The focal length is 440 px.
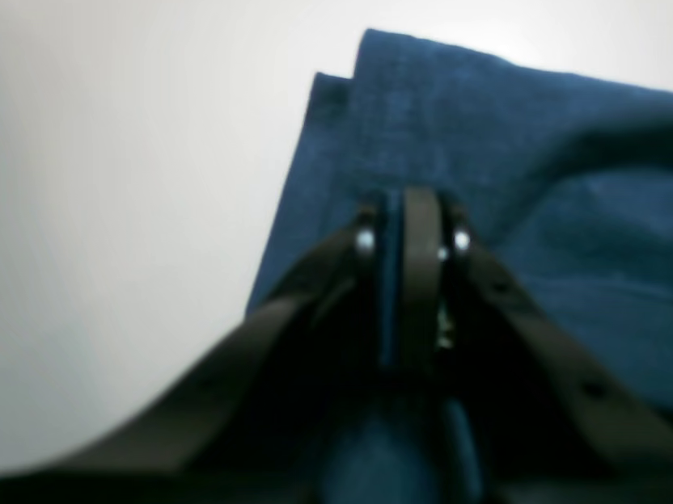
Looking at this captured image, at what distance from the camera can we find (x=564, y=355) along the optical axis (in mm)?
64

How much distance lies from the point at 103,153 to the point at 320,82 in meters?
0.09

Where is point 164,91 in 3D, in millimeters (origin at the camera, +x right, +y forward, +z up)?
(-69, 191, 66)

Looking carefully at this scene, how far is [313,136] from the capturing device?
0.551 feet

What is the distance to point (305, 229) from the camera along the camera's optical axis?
155mm

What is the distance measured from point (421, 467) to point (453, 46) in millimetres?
139

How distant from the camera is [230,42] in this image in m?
0.19

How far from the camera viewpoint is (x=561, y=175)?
0.444 feet

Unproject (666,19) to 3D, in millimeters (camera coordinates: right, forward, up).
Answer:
(130, 154, 92)

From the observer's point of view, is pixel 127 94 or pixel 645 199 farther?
pixel 127 94

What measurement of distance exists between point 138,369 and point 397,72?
0.14 meters

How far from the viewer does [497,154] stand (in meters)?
0.14

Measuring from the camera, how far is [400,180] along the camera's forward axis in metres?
0.15

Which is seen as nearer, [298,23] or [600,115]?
[600,115]

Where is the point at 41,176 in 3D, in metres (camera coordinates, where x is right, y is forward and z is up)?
(-0.115, 0.192, 0.030)

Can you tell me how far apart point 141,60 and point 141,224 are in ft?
0.25

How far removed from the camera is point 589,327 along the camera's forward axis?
12.1 centimetres

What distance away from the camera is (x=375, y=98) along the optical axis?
15.4cm

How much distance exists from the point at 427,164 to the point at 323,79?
5.9cm

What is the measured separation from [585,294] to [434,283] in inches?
2.37
